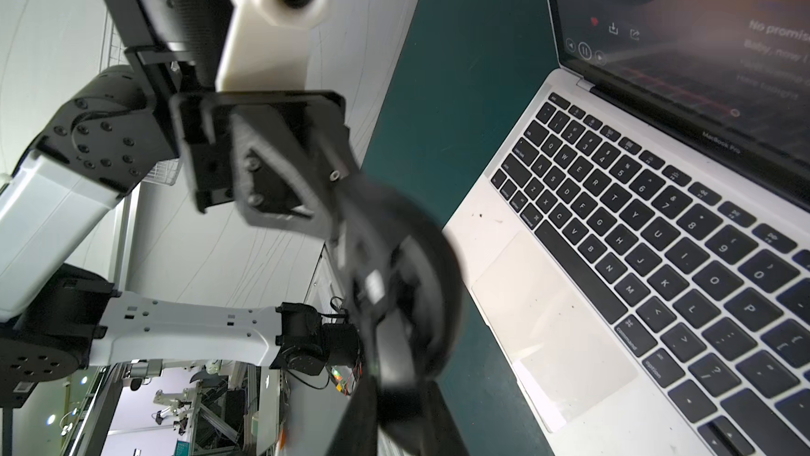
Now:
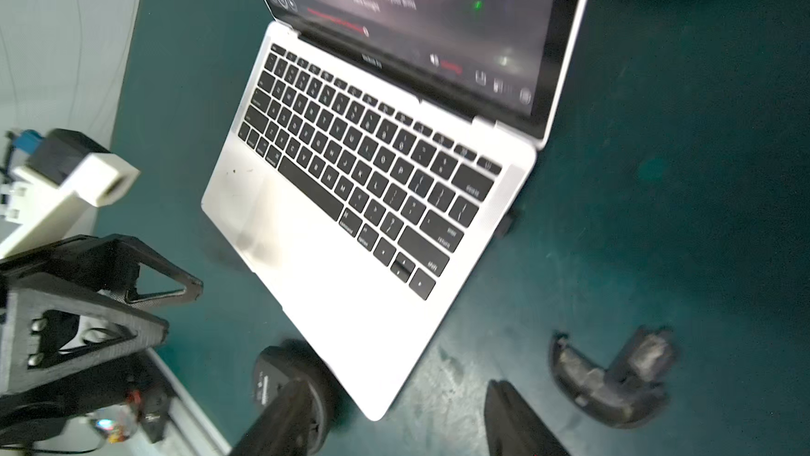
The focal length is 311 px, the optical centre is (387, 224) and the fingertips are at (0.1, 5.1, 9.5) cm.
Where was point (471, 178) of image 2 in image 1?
out of view
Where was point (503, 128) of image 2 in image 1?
out of view
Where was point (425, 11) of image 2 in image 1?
out of view
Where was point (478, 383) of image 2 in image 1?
out of view
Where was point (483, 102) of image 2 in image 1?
out of view
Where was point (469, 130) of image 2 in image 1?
out of view
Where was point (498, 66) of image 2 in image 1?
out of view
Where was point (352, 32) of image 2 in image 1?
[702, 106]
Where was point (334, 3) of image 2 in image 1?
[692, 72]
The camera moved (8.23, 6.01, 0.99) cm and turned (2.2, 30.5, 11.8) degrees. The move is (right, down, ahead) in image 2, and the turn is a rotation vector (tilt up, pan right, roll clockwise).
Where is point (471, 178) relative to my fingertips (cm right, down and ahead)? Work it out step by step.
Match in image 1: out of view, so can't triangulate
Depth by eye ≈ 21.4 cm
Right of the camera ≈ 5.8 cm
Down from the camera ≈ -2.9 cm
From the fingertips = (right, down, depth) - fingertips = (5.8, -2.9, 21.4) - (0.1, 5.1, 9.5) = (5.7, -8.0, 11.9) cm
Between the fingers? no
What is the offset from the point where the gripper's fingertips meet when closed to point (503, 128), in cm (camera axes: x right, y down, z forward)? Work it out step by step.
Match in image 1: out of view, so can't triangulate
Depth by eye ≈ 20.6 cm
Right of the camera ≈ 7.7 cm
Down from the camera ≈ -5.9 cm
From the fingertips = (right, down, depth) - fingertips = (7.7, -5.9, 20.6) - (0.1, 5.1, 9.5) = (7.6, -11.0, 11.1) cm
Between the fingers? no
